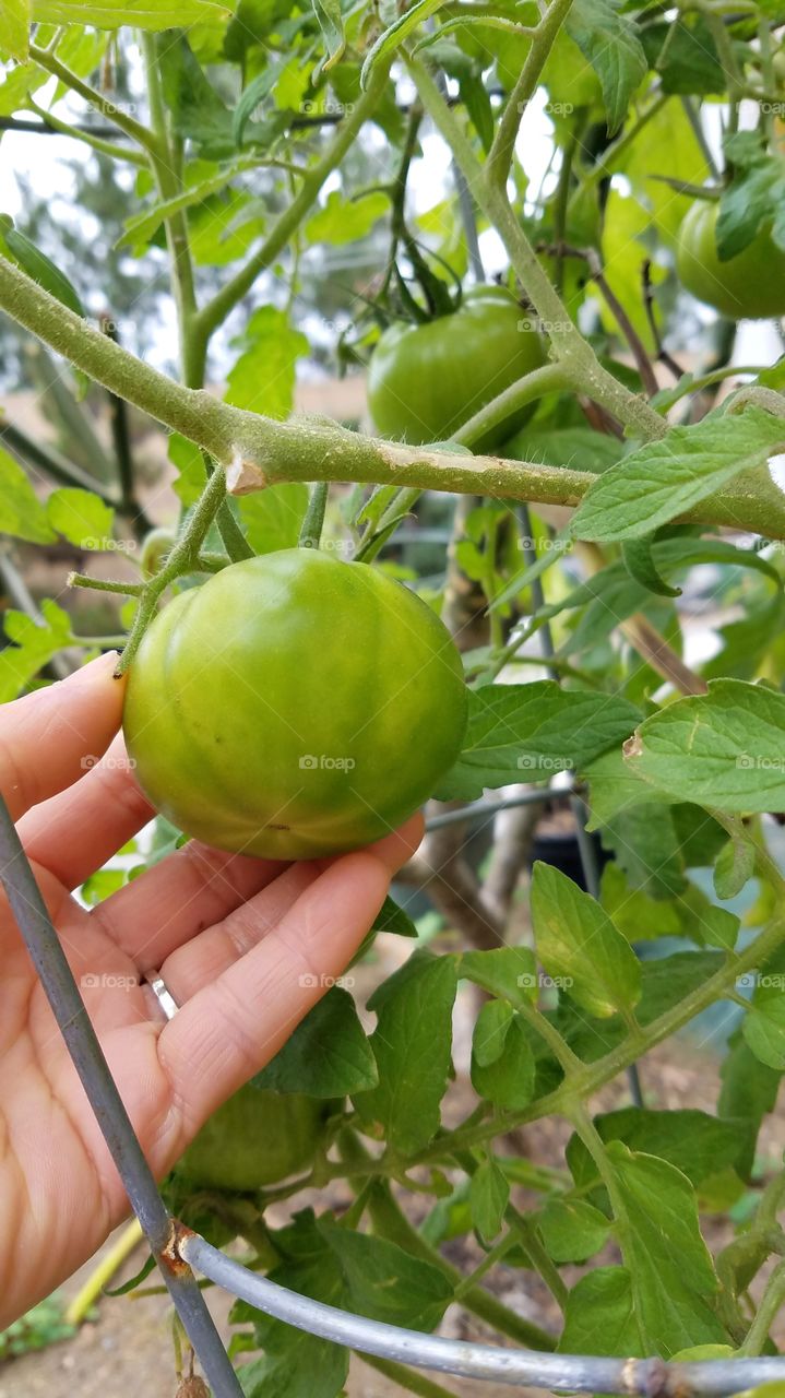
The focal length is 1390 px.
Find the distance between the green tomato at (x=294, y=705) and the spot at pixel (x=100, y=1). Around 15.4 centimetres, point to point.
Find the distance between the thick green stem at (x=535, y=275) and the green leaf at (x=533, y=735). Around 11.9 centimetres, point to point.
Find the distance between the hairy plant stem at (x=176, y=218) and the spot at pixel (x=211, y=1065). Around 27.8 centimetres, point to point.
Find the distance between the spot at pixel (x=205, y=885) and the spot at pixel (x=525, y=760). Around 10.5 centimetres, point to point.
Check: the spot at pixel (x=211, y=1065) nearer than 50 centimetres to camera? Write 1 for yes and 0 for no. 1
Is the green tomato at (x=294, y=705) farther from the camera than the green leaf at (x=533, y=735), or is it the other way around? It would be the green leaf.
